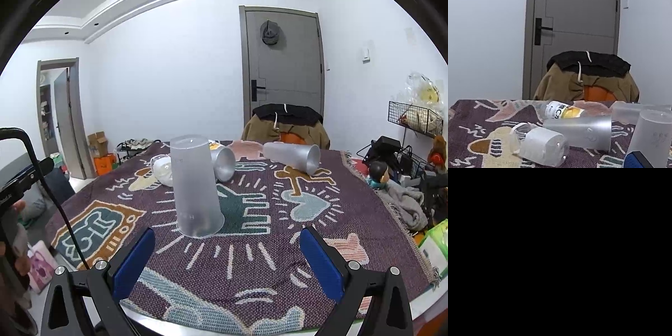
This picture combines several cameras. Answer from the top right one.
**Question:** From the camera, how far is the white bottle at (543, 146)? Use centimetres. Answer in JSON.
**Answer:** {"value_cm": 38.2}

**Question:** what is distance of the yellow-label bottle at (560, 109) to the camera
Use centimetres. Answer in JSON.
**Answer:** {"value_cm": 56.7}

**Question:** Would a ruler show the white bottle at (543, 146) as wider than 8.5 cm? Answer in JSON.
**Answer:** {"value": false}

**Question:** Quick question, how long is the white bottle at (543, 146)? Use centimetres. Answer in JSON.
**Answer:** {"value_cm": 10.3}

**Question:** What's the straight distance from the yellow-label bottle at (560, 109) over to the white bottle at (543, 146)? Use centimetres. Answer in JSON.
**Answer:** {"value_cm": 19.9}

